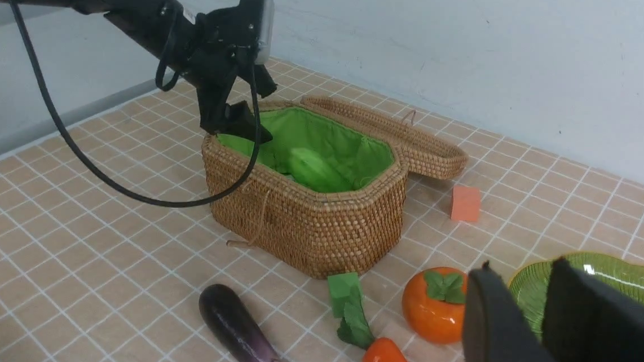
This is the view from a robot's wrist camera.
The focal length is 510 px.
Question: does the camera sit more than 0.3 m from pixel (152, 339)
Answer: yes

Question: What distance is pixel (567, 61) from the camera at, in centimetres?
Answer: 78.9 cm

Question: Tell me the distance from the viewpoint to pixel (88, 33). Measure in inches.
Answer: 42.3 in

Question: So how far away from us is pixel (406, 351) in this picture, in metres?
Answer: 0.553 m

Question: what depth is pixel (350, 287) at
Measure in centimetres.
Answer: 57.0 cm

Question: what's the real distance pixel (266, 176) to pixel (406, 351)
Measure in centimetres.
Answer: 25.1 cm

